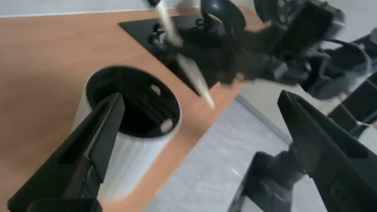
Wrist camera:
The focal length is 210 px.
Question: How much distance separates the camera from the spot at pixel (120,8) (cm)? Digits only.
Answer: 81.1

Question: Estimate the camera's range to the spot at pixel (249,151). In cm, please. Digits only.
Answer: 205.5

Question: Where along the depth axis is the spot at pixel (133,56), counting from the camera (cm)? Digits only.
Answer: 67.6

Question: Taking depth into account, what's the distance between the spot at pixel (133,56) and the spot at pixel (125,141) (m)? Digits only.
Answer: 0.497

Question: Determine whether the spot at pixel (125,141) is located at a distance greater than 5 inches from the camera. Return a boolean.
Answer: True

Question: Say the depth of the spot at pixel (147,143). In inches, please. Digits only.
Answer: 9.7

